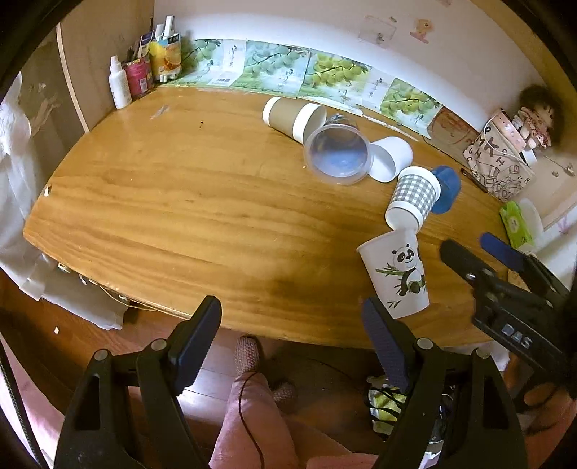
Query: Is the separation between the spot at [294, 119] and the camera under 0.66 meters?
Result: yes
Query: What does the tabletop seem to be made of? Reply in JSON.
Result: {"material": "wood"}
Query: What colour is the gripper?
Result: Mostly black
Query: The surface at [273, 169] vs the surface at [201, 279], which is nearer the lens? Reply in plain English.
Result: The surface at [201, 279] is closer to the camera.
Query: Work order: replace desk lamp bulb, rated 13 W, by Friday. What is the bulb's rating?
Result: The bulb is rated 13 W.
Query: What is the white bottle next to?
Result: The white bottle is next to a reddish-pink can.
Query: Estimate depth: the surface at [421, 77]. Reply in plain English.
Result: Depth: 0.354 meters.
Query: Depth reading at the surface at [399, 226]? Reply in plain English.
Result: The depth is 0.272 meters.
